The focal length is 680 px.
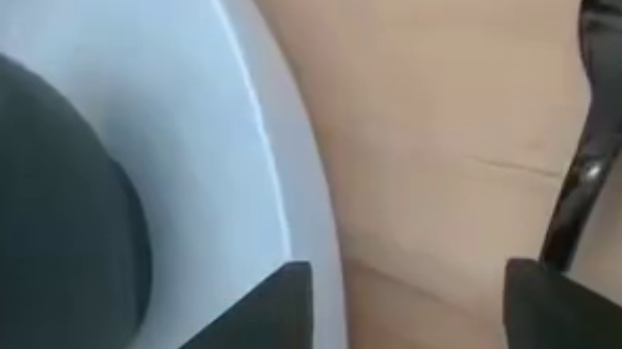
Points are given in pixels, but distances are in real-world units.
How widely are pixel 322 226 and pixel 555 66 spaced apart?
0.057 metres

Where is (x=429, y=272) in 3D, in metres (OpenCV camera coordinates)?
(0.025, 0.020, 0.139)

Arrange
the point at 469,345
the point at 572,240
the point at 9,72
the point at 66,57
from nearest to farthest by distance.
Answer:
the point at 572,240
the point at 469,345
the point at 9,72
the point at 66,57

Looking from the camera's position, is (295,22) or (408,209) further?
(295,22)

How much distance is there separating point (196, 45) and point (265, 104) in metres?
0.060

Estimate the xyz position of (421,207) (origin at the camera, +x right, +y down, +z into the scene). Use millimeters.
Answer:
(23, 7, 140)

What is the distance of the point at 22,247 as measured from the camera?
0.154 meters

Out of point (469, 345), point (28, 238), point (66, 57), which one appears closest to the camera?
point (469, 345)

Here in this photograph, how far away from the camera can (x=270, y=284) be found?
0.094m

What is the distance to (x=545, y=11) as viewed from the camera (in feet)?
0.385

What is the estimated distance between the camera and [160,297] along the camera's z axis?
215 millimetres

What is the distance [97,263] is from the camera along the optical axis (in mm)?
173

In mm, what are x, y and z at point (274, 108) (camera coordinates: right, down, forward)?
(-7, -14, 141)

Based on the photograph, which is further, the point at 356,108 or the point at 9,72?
the point at 9,72

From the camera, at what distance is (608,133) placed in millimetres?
104

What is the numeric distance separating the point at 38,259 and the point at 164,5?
0.275ft

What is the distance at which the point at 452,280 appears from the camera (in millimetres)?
135

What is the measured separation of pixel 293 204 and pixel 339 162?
0.024m

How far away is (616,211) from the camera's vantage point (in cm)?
11.0

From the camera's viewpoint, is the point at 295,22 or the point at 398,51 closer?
the point at 398,51

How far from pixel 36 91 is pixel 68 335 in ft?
0.214

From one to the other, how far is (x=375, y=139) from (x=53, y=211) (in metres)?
0.077

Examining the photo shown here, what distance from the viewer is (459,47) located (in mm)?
131
